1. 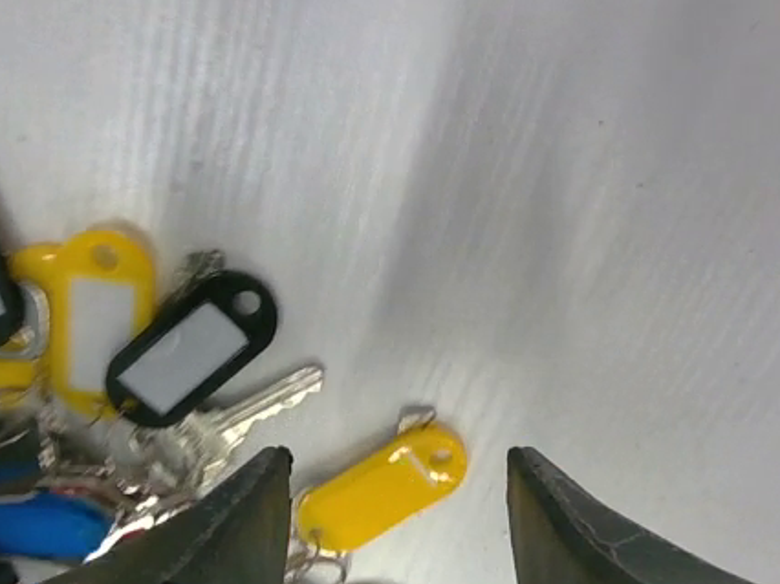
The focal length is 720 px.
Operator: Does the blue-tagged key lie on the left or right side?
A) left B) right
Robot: A
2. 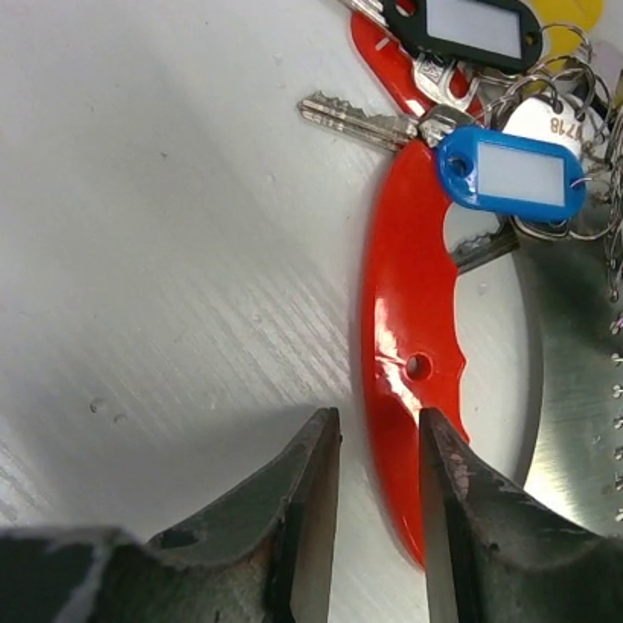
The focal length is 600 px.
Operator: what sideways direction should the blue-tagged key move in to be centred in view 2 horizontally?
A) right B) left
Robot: B
